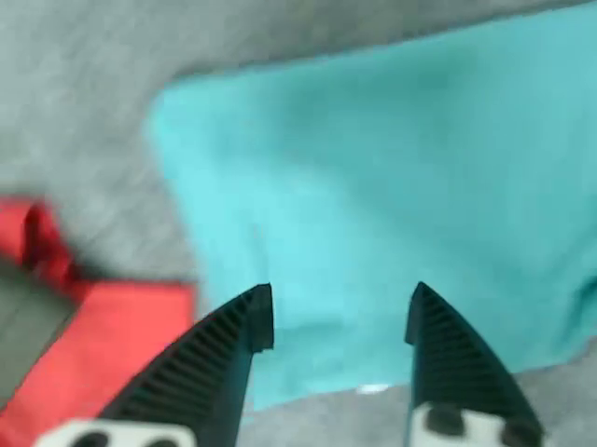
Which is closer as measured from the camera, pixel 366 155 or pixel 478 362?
pixel 478 362

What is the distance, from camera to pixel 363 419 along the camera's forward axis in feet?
0.714

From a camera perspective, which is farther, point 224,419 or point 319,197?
point 319,197

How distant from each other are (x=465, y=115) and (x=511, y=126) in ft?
0.065

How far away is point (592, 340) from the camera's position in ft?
0.663

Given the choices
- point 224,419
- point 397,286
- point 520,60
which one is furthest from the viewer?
point 397,286

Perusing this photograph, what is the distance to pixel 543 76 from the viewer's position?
16.9 cm

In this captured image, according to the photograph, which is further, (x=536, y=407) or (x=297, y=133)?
(x=536, y=407)

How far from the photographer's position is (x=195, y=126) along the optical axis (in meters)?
0.177

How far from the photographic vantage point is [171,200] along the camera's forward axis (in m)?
0.187

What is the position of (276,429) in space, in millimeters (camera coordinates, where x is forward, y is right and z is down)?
(221, -11, 107)

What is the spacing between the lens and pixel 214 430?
0.269 feet

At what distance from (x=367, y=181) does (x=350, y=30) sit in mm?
61

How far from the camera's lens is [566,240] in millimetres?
188

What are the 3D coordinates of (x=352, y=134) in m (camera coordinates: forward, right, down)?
(0.177, 0.023, -0.038)

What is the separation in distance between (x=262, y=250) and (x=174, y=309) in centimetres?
4.9

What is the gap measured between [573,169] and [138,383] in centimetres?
18.4

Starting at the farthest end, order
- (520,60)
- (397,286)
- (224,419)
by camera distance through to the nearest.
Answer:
1. (397,286)
2. (520,60)
3. (224,419)

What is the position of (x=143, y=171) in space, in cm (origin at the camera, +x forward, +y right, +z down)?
(18.3, -6.7, -2.3)

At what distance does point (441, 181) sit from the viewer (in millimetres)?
182

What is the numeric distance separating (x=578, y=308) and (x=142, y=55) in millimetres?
223

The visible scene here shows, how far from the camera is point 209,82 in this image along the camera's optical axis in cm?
17.3
